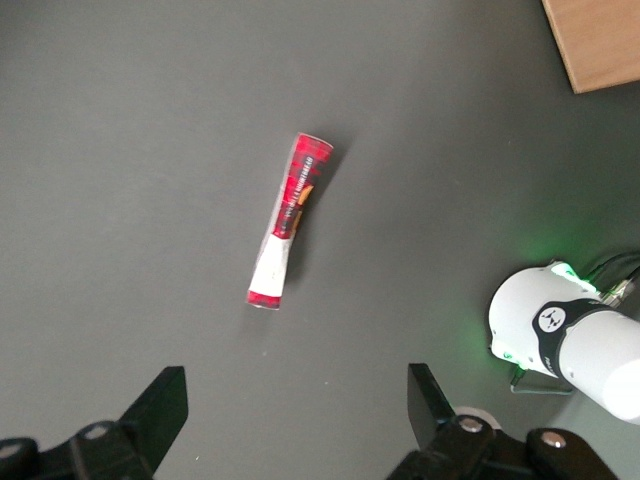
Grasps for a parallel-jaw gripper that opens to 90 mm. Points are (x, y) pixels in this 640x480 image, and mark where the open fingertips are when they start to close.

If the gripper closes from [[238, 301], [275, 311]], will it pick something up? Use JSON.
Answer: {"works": false, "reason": "slips"}

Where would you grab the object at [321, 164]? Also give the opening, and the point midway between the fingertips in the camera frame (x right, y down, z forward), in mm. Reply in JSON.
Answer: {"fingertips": [[264, 217], [303, 229]], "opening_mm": 50, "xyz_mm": [-47, -27, 476]}

